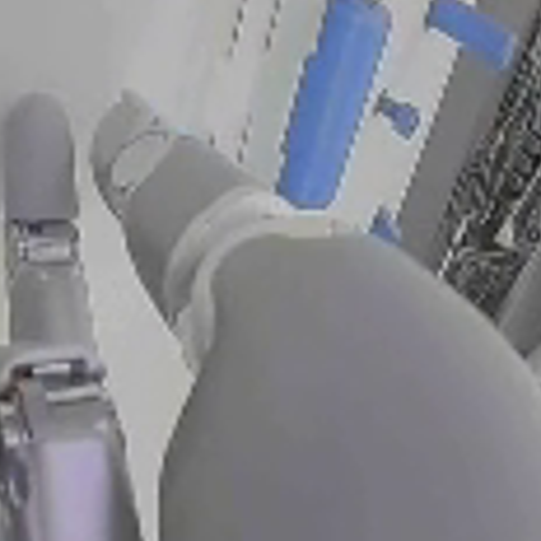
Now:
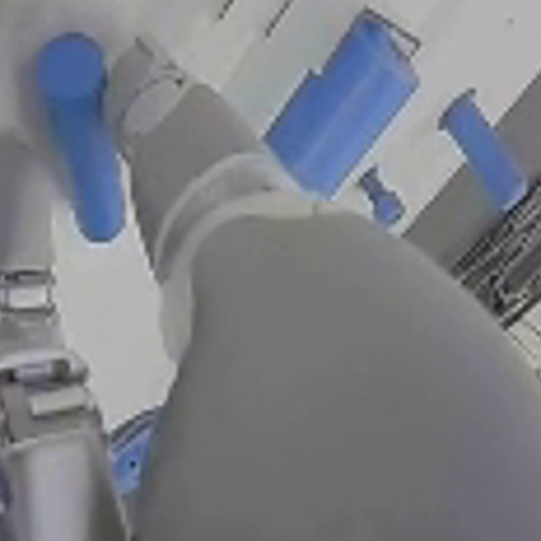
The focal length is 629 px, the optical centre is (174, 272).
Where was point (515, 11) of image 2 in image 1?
out of view
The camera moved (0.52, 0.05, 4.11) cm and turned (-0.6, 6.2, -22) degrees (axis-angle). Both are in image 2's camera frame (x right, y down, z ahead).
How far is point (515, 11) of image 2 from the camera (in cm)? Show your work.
Same point in image 1: out of view, so can't triangulate
Depth ≈ 23.7 cm
